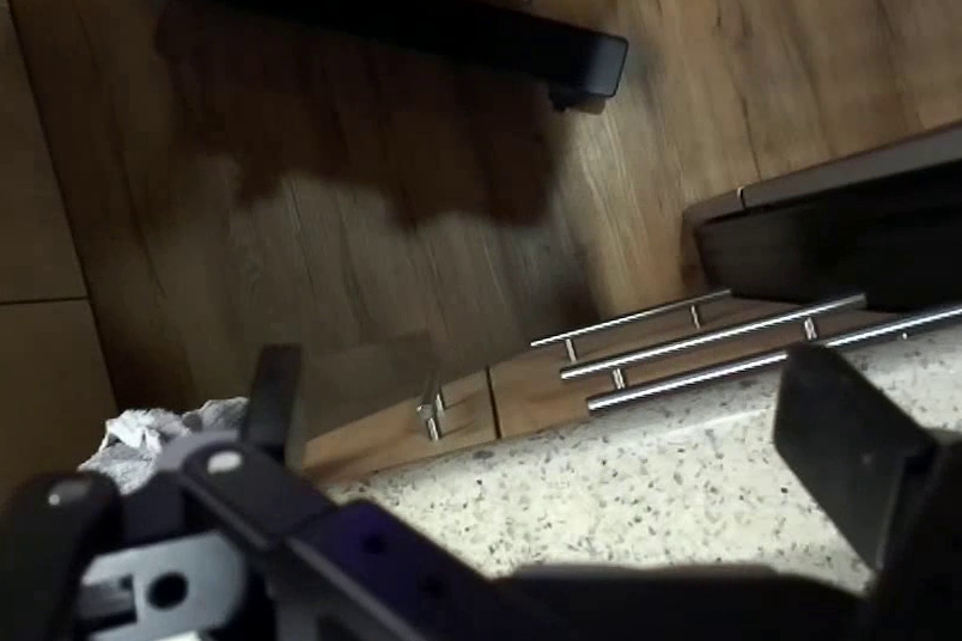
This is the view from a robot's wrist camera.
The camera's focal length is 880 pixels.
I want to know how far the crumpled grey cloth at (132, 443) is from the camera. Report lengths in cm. 50.8 centimetres
